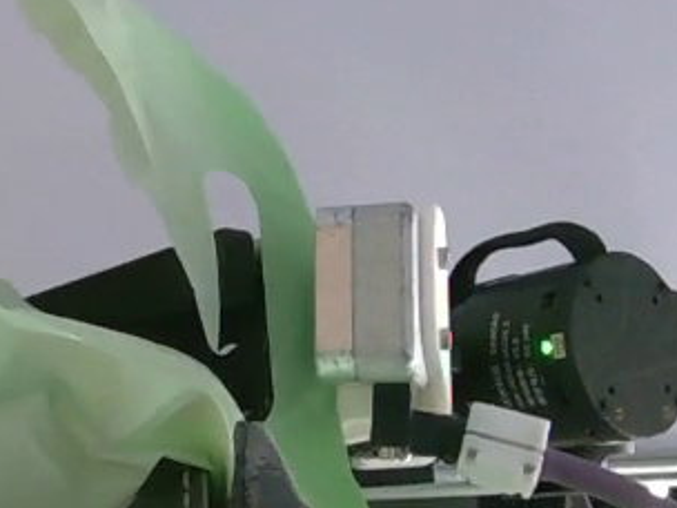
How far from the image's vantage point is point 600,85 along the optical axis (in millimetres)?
953

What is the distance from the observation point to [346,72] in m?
0.915

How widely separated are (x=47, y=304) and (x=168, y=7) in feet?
2.085

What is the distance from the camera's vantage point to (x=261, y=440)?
0.421 ft

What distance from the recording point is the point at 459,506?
4.044ft

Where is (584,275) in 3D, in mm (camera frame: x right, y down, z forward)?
(70, 7, 289)

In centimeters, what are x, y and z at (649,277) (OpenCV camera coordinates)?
(9.3, 0.8, 30.7)

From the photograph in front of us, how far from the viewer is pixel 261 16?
2.910 feet

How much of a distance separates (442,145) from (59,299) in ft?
2.300

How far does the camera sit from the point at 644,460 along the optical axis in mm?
1134

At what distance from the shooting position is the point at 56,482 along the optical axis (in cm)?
13.0

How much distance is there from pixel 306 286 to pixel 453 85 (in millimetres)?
719

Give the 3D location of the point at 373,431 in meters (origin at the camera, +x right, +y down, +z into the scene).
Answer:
(0.007, 0.042, 0.227)

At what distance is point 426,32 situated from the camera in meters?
0.912

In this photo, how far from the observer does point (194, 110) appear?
8.18 inches

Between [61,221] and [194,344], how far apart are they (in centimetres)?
69.1
